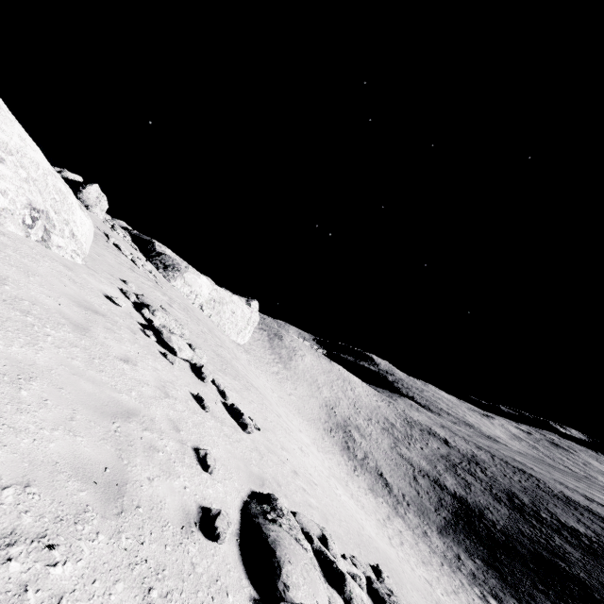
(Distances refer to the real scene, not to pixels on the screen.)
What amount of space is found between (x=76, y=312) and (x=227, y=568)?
613 cm

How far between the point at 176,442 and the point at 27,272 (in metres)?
5.02

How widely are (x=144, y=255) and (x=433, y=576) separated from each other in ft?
141

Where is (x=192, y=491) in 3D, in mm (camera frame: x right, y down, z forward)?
(-1735, 2986, 4766)

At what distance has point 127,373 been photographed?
6.45 meters

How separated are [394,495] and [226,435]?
42773 mm

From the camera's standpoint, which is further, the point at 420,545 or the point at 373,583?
the point at 420,545

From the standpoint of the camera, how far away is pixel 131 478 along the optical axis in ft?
12.8

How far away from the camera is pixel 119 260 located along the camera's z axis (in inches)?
746

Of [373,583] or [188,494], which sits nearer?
[188,494]

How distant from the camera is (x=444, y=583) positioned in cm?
2486

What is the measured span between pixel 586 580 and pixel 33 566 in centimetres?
5869

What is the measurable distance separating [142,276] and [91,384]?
60.8 ft

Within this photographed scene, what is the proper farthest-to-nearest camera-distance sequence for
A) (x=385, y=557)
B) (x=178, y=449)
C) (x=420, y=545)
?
(x=420, y=545), (x=385, y=557), (x=178, y=449)

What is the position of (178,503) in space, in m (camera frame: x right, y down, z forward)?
(-1.73, 2.84, 4.25)

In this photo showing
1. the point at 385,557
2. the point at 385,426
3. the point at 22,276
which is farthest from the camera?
the point at 385,426

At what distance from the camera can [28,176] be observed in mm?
8883

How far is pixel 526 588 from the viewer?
31797mm

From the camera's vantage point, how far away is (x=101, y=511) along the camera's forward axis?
3.12 meters

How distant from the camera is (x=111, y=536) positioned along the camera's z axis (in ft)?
9.74

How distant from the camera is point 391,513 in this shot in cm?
3506

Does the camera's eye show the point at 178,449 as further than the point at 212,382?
No

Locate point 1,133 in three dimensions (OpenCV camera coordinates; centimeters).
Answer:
(-813, -456, 817)
